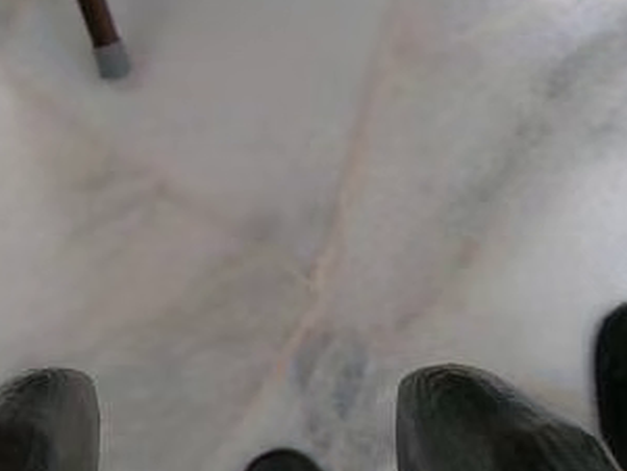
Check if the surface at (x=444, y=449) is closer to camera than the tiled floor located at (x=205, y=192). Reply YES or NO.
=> YES
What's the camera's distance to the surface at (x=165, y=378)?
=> Estimated at 62.8 centimeters.
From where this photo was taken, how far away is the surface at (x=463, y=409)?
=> Looks like 8.8 centimeters.
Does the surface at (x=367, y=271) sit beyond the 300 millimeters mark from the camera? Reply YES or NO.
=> YES
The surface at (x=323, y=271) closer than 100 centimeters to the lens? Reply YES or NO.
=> YES
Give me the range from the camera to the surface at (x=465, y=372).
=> I'd estimate 9.9 centimeters.
